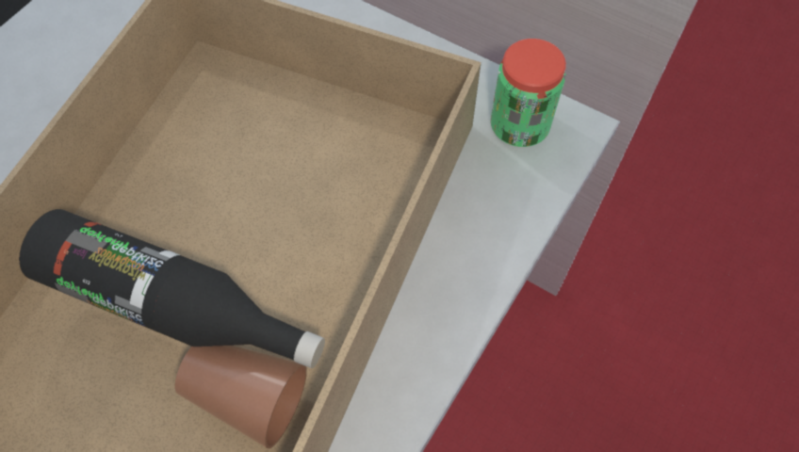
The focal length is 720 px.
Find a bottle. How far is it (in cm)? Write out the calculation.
Location: (154, 287)
Edge pixels: (25, 236), (320, 354)
Apparent span = sqrt((320 - 25)^2 + (354 - 236)^2) = 318 px
True span: about 30.5 cm
Depth = focal length * true span / apparent span = 720 * 30.5 / 318 = 69.1 cm
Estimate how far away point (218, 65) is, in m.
0.951
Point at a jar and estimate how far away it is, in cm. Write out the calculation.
Location: (528, 91)
Edge pixels: (511, 144), (541, 40)
Apparent span = sqrt((541 - 511)^2 + (144 - 40)^2) = 108 px
True span: about 12.9 cm
Depth = focal length * true span / apparent span = 720 * 12.9 / 108 = 86.0 cm
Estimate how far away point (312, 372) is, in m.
0.752
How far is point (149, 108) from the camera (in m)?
0.918
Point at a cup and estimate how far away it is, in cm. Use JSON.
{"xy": [243, 389], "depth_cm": 66.3}
